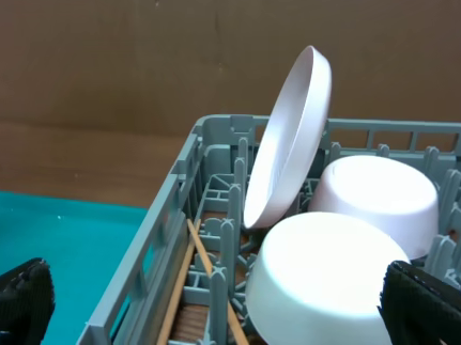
* **fingertips to the stick at column 234, row 324:** right 0.012 m, down 0.140 m, forward 0.098 m
